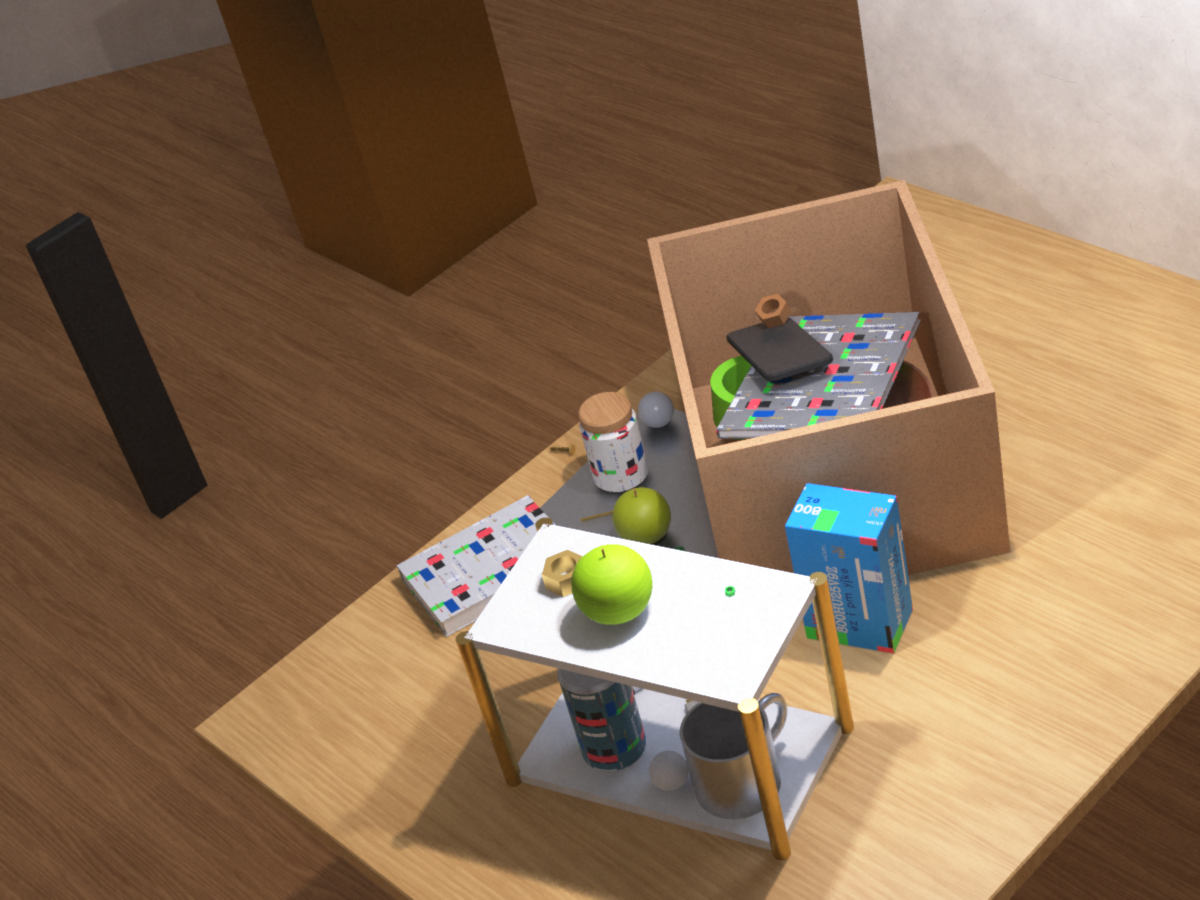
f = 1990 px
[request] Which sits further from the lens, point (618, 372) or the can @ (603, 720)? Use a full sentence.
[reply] Checking the can @ (603, 720) against point (618, 372), the farther from the camera turns out to be point (618, 372).
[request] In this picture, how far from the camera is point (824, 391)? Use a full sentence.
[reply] The distance from the camera to point (824, 391) comes out to 2.09 m.
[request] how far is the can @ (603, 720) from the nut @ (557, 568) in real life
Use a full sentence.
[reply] The 3D distance between the nut @ (557, 568) and the can @ (603, 720) comes to 0.15 m.
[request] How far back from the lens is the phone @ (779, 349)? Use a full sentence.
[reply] From the lens, the phone @ (779, 349) is about 2.15 m away.
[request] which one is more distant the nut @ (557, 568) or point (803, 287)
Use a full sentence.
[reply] Of the nut @ (557, 568) and point (803, 287), the one farther from the camera is point (803, 287).
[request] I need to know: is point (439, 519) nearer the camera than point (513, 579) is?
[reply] no
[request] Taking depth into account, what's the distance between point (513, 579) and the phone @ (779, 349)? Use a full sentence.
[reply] As the crow flies, point (513, 579) to the phone @ (779, 349) is 0.44 m.
